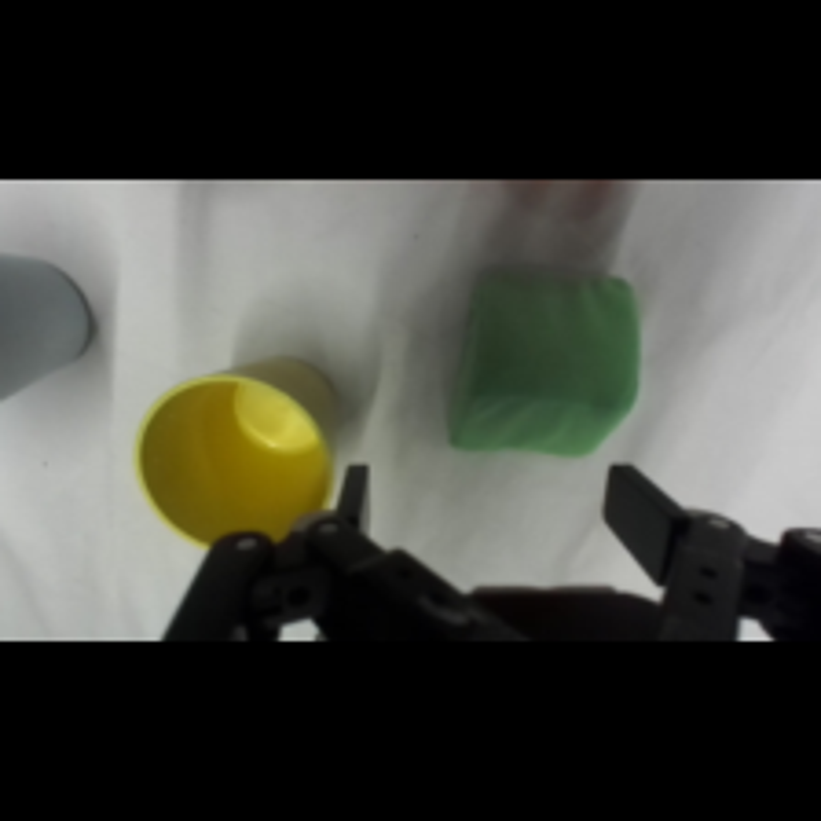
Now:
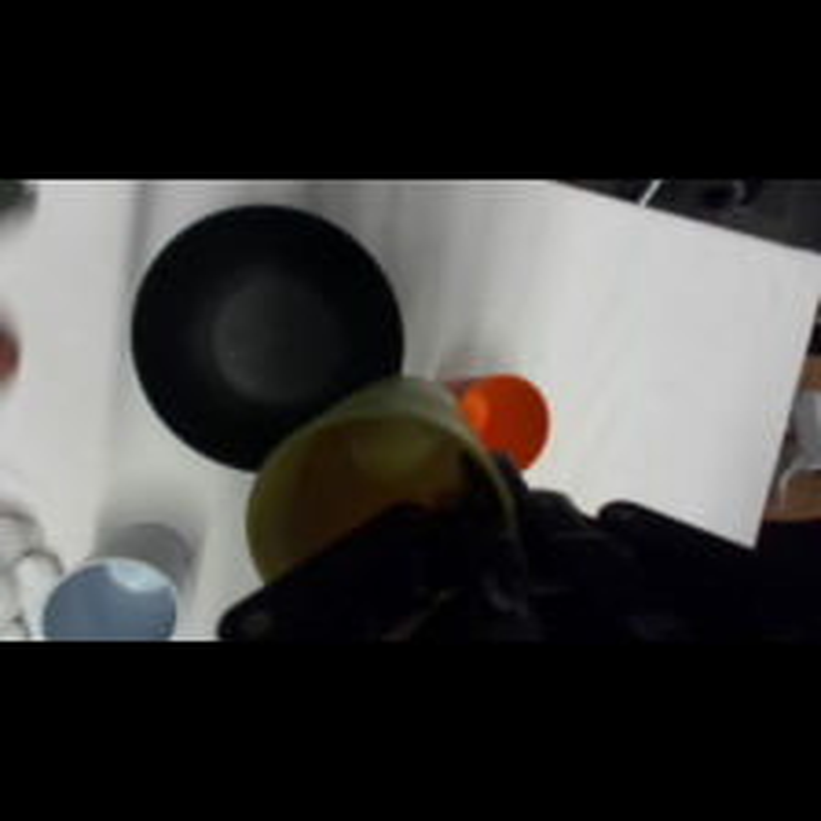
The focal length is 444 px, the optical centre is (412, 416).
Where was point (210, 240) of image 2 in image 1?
out of view
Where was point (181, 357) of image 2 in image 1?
out of view
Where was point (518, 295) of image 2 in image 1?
out of view
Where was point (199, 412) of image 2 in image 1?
out of view
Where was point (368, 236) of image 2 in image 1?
out of view
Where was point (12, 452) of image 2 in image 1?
out of view
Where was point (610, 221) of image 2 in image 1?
out of view
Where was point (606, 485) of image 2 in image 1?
out of view
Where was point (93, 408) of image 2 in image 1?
out of view
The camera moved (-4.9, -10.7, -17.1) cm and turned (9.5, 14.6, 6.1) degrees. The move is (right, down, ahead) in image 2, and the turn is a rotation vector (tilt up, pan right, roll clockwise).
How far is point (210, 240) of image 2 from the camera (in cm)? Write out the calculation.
Match in image 1: out of view, so can't triangulate
Estimated depth ≈ 29.5 cm
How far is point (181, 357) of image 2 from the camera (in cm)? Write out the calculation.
Match in image 1: out of view, so can't triangulate
Estimated depth ≈ 31.5 cm
